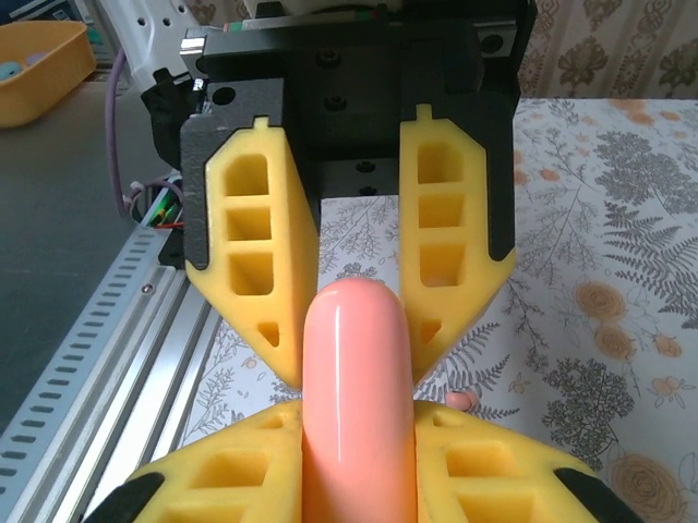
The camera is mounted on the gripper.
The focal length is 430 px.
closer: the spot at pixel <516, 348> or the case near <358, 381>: the case near <358, 381>
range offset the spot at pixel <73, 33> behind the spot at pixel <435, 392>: 15.0 inches
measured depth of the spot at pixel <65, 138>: 23.0 inches
